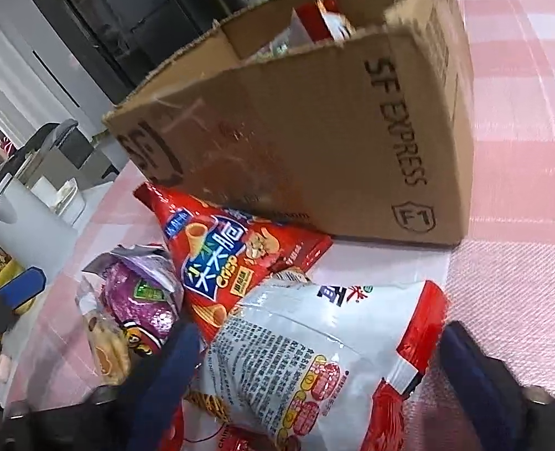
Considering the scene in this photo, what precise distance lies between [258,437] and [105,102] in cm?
317.2

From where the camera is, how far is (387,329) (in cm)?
10.3

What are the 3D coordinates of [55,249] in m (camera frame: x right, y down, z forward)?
(-0.523, 0.049, 0.669)

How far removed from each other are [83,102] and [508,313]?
3.391 m

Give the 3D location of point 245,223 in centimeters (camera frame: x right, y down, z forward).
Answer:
(-1.6, -0.1, 17.4)

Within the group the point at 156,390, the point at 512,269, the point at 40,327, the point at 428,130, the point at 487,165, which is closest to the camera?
the point at 156,390

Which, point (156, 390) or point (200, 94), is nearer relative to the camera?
point (156, 390)

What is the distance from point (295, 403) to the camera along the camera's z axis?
92mm

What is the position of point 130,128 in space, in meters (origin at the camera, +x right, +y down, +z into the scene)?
(-0.092, -0.059, 0.191)

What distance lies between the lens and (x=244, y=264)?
165 mm

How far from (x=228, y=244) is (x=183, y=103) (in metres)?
0.071

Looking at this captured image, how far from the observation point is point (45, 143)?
151.6 cm

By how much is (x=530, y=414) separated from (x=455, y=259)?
99 mm

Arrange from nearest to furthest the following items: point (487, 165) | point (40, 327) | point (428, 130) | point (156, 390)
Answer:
1. point (156, 390)
2. point (428, 130)
3. point (487, 165)
4. point (40, 327)

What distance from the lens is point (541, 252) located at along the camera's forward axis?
12.1 cm

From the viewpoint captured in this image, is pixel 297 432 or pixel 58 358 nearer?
pixel 297 432

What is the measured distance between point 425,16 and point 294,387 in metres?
0.128

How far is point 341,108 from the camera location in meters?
0.112

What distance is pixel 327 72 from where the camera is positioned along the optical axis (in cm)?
10.2

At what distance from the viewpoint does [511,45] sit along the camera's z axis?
0.224m

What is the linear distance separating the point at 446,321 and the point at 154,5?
2316 millimetres

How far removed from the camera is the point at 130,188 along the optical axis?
399 mm

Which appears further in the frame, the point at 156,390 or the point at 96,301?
the point at 96,301
